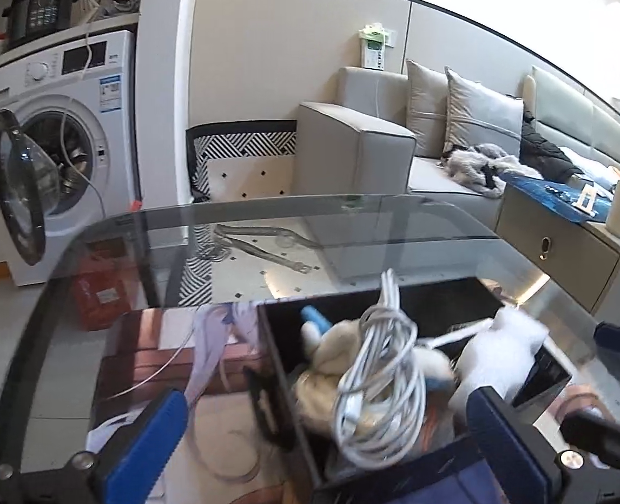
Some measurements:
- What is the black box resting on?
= a glass-topped table
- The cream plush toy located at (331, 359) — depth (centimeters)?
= 18.2
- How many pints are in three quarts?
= six pints
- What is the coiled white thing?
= a bundled cable
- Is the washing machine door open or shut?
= open
